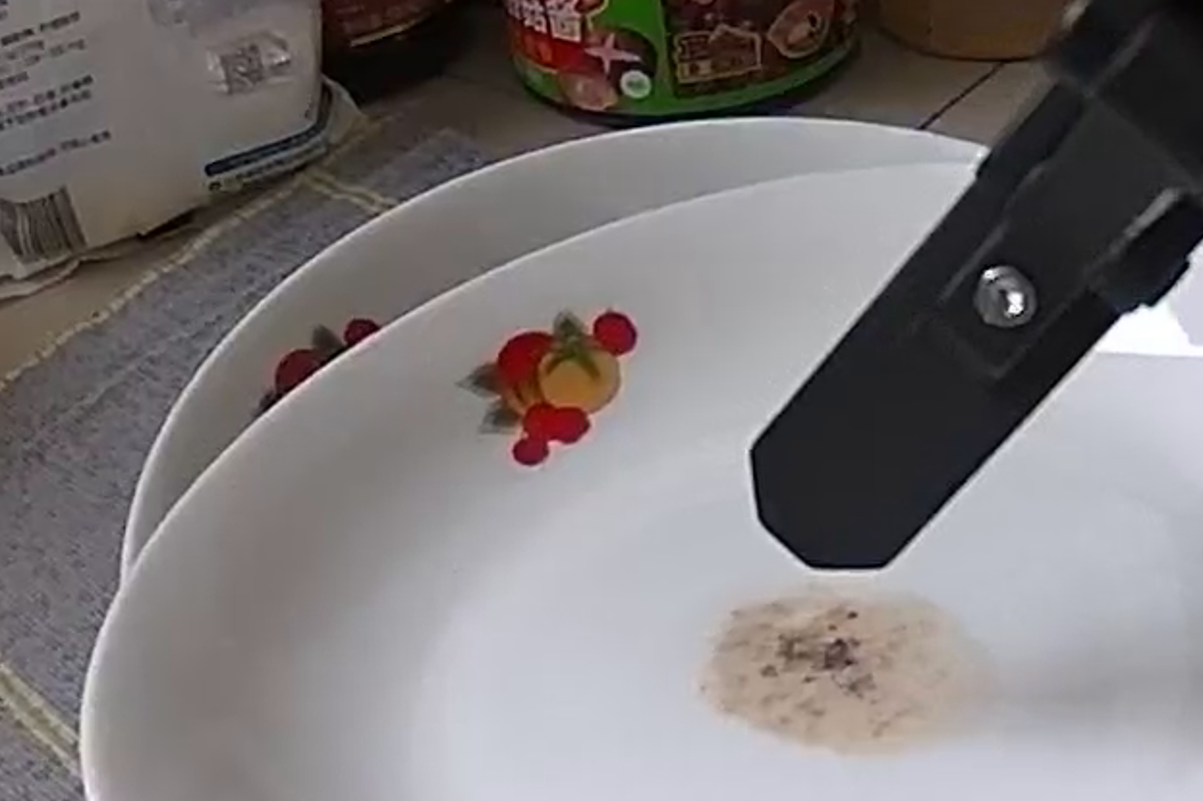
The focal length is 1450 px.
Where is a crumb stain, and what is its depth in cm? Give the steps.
Location: (815, 670)
Edges: (707, 661), (980, 685)
Apparent size = √((980 - 707)² + (685 - 661)²) = 274 px
True size ≈ 3.6 cm
Depth = focal length · true size / apparent size = 1450 · 3.6 / 274 = 19.1 cm
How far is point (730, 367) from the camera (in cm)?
22.9
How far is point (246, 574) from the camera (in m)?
0.182
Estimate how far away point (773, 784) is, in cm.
17.1
